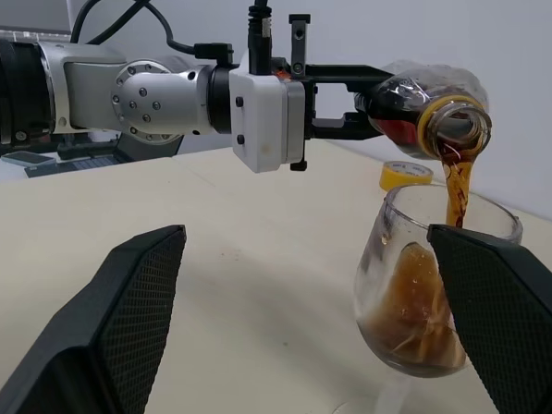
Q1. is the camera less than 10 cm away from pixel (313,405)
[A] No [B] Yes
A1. [A] No

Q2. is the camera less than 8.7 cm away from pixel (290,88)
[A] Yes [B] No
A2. [B] No

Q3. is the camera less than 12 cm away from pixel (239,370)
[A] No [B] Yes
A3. [A] No

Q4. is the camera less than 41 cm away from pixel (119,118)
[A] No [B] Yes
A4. [B] Yes

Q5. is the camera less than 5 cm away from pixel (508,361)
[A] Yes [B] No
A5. [B] No

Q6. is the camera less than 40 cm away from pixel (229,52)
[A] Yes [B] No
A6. [A] Yes

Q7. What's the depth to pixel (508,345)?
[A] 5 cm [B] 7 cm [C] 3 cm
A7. [B] 7 cm

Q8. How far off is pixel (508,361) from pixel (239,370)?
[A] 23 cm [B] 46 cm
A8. [A] 23 cm

